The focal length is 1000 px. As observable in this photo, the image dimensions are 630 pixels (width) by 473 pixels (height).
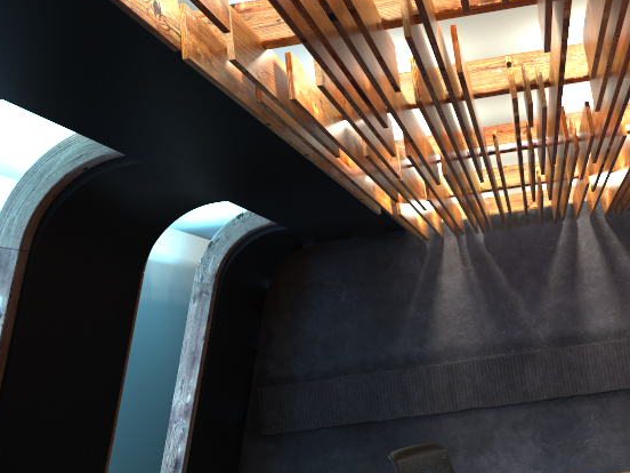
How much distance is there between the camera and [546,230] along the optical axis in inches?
385

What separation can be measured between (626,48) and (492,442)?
20.9 feet

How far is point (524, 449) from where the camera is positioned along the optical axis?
31.6ft

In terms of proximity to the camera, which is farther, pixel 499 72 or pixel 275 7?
pixel 499 72

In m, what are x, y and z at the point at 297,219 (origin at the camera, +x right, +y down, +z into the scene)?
(-0.14, -0.14, 8.29)

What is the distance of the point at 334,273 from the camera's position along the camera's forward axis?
10187 millimetres

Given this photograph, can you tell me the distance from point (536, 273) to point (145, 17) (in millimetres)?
7287

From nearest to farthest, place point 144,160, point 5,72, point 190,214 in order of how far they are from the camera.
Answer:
1. point 5,72
2. point 144,160
3. point 190,214

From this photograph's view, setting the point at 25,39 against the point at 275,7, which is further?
the point at 25,39

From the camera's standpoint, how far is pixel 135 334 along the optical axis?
1006cm

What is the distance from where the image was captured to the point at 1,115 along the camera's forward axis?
622 centimetres

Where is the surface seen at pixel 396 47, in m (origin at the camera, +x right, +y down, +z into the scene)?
(0.47, -1.08, 5.68)

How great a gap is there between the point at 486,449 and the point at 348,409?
53.8 inches

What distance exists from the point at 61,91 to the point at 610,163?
13.4ft

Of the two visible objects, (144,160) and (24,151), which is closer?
(144,160)

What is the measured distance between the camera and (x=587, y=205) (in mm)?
9653

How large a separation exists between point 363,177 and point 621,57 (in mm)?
2696

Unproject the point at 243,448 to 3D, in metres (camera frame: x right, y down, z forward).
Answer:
(-0.68, 2.03, 10.21)

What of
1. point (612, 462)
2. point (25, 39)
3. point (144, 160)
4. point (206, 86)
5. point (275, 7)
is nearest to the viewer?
point (275, 7)

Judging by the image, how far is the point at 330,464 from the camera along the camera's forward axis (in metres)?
10.0

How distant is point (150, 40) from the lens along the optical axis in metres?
3.58

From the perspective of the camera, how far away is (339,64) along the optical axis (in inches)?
144

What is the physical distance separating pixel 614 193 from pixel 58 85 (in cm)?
545
